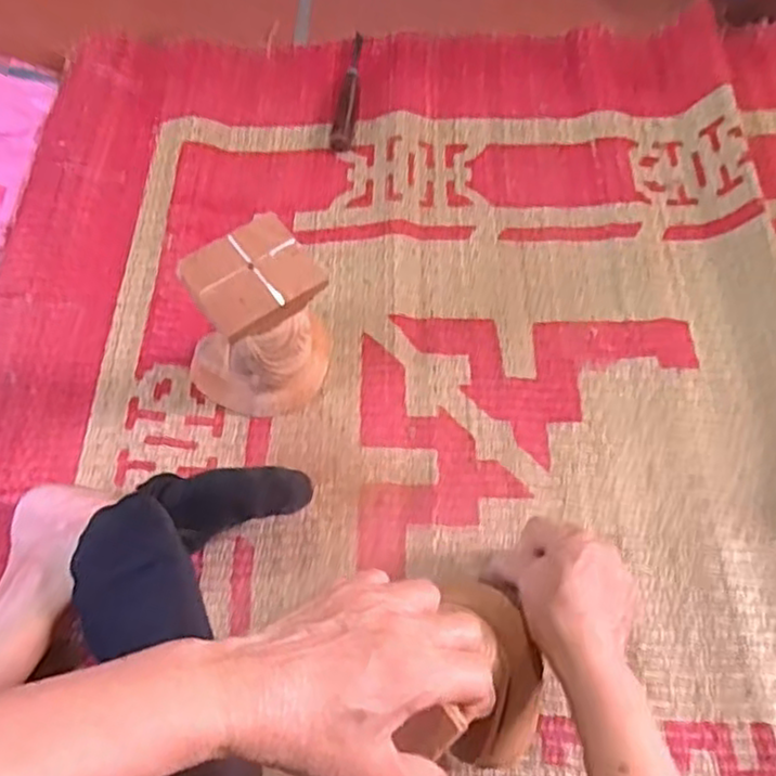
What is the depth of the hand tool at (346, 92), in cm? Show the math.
Edge pixels: (362, 35), (337, 152)
Physical size parallel to the image plane ~ 12.6 cm
Apparent size = sqrt((362 - 337)**2 + (152 - 35)**2) = 120 px
Focal length ~ 760 px
Distance from the camera = focal length * physical size / apparent size = 760 * 12.6 / 120 = 79.8 cm
